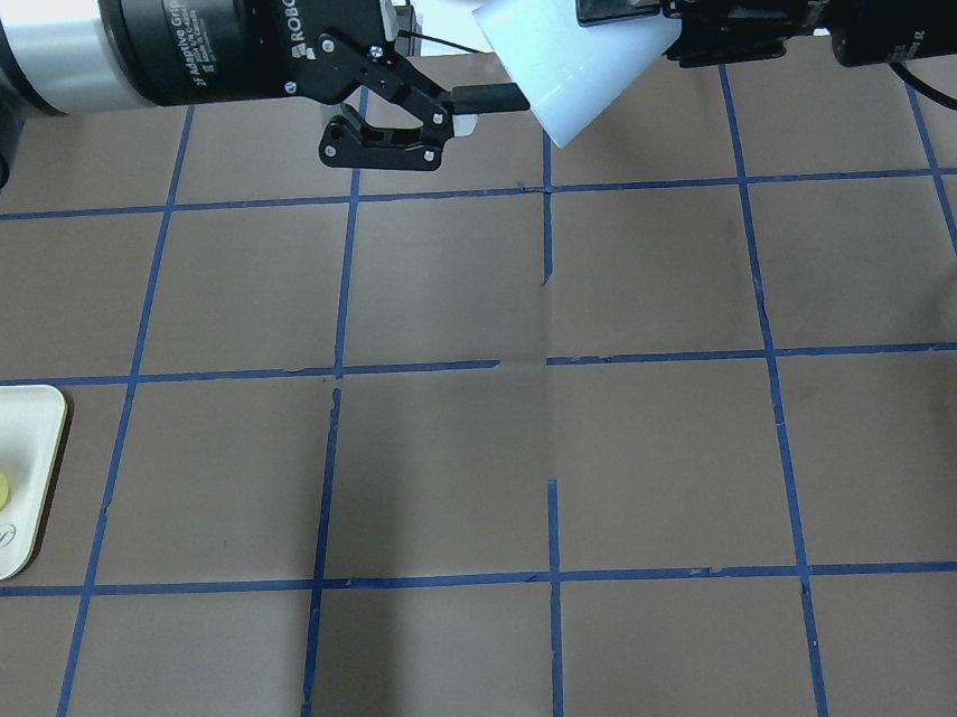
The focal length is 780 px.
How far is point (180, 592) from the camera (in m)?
0.80
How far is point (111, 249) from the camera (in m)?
0.98
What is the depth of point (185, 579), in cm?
80.2
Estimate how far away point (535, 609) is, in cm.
77.4
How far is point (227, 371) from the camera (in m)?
0.90
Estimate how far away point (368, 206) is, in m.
0.99
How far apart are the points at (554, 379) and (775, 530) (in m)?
0.28
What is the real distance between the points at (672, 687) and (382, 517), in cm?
33.5
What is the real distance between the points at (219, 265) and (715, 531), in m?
0.66
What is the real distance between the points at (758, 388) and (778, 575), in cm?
20.2
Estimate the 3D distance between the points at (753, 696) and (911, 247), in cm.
54.1
